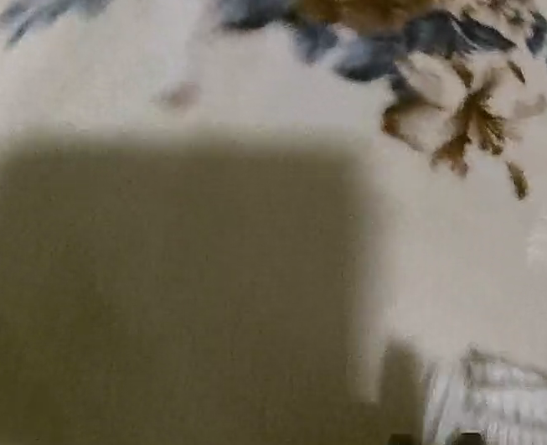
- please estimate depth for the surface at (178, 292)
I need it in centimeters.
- 12.2 cm.
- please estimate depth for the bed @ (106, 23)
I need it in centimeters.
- 13.5 cm.
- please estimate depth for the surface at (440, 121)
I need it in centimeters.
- 16.8 cm.
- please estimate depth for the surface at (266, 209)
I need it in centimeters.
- 13.6 cm.
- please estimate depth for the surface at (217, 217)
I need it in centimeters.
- 13.1 cm.
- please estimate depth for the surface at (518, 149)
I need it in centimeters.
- 17.5 cm.
